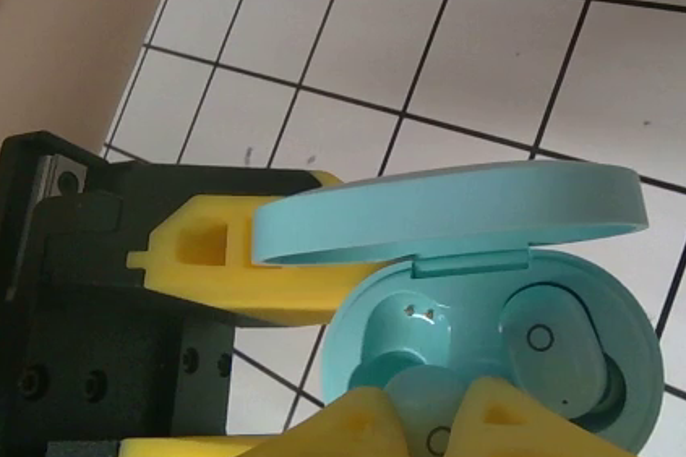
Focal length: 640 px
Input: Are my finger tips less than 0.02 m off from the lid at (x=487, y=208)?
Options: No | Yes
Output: No
